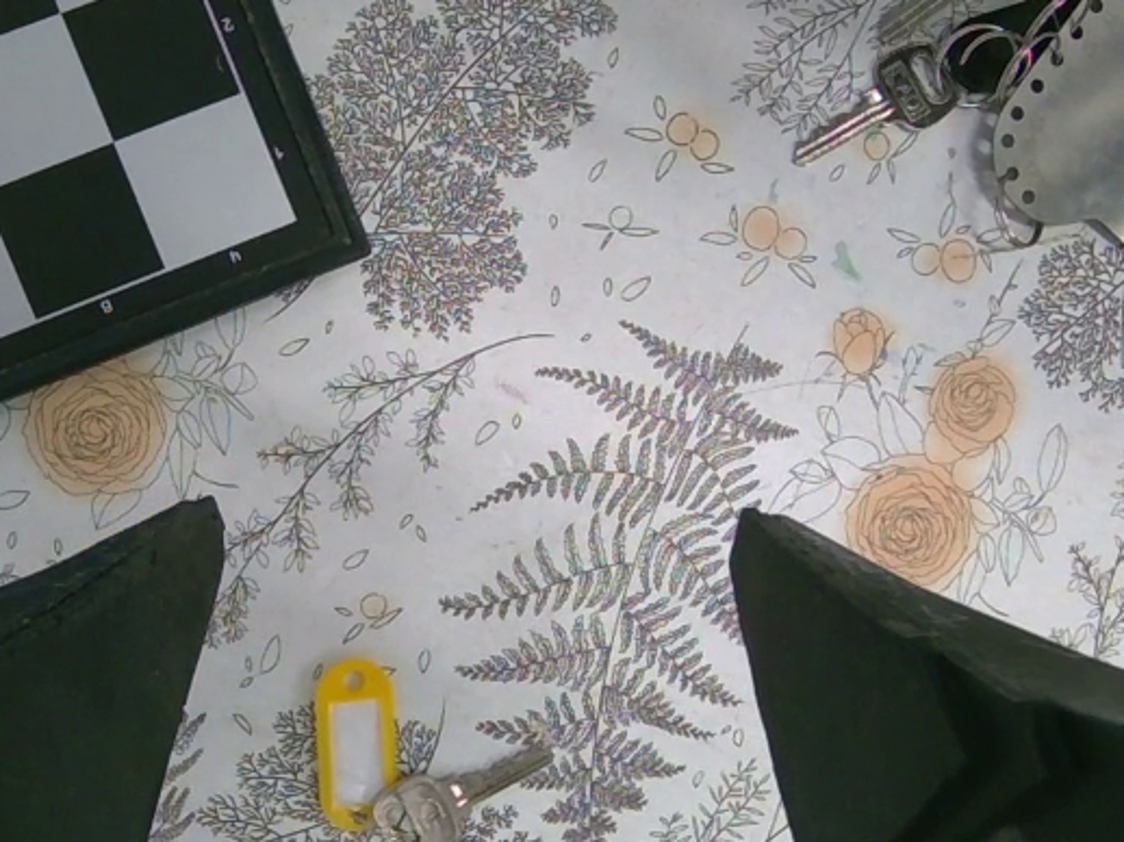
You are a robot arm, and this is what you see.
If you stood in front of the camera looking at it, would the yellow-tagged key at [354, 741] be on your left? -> No
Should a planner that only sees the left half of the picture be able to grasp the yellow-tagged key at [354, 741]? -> Yes
